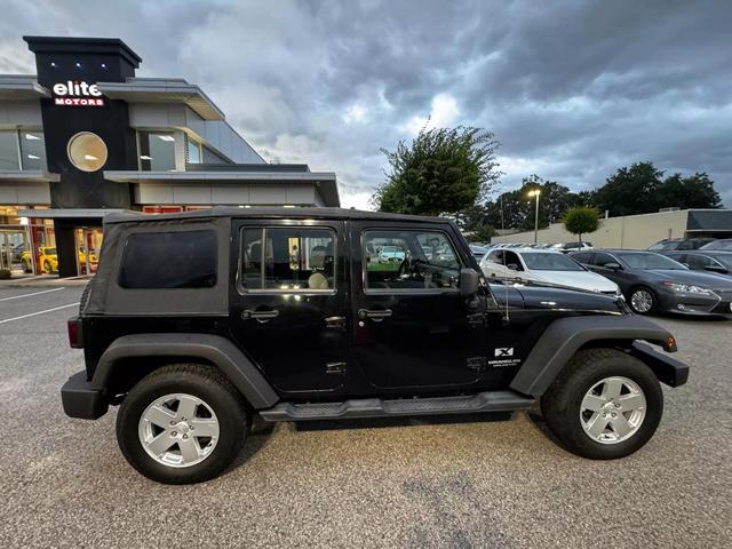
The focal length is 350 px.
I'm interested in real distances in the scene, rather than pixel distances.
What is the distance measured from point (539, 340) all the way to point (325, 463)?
1930 millimetres

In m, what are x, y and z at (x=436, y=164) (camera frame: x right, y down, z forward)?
(2.40, -3.77, 11.87)

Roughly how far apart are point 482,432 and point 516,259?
6313 millimetres

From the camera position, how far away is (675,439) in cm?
291

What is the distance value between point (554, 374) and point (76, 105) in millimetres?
19021

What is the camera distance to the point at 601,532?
2.02 m

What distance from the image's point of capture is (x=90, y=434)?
10.00ft

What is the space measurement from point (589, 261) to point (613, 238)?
3178 centimetres

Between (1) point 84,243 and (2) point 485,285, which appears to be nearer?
(2) point 485,285

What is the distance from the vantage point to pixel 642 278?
24.6ft

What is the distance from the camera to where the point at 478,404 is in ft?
8.68

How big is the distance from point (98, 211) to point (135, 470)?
1463 centimetres

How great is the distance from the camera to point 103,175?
13.8 metres

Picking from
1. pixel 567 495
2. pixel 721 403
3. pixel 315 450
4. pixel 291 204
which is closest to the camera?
pixel 567 495

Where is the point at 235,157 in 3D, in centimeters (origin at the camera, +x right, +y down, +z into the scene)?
(-783, -701, 2081)

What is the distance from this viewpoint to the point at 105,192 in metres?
14.1

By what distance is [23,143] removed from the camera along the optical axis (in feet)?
48.5

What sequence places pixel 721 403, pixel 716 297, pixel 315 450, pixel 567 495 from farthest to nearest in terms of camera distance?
pixel 716 297 > pixel 721 403 > pixel 315 450 > pixel 567 495

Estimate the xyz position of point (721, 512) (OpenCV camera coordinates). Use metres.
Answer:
(2.18, 1.46, 2.13)

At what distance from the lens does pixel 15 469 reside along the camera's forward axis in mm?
2582

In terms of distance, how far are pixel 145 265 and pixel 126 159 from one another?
14.9m

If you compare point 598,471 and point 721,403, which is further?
point 721,403

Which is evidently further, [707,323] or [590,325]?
[707,323]
